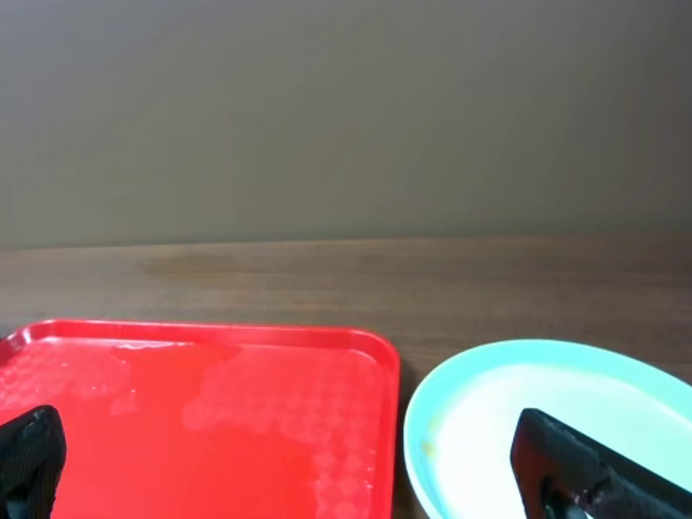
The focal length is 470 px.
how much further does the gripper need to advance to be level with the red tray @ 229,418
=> Roughly 19.9 centimeters ahead of the tips.
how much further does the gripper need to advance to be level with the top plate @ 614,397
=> Roughly 17.4 centimeters ahead of the tips.
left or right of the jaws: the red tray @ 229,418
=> Hmm, left.
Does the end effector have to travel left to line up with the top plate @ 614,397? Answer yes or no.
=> no
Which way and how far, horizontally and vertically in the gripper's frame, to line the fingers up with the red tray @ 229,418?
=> The alignment correction needed for the red tray @ 229,418 in the gripper's frame is 4.6 centimeters left and 18.7 centimeters down.
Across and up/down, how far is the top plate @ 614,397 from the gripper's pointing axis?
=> The gripper should go 21.8 centimeters right and 14.3 centimeters down.
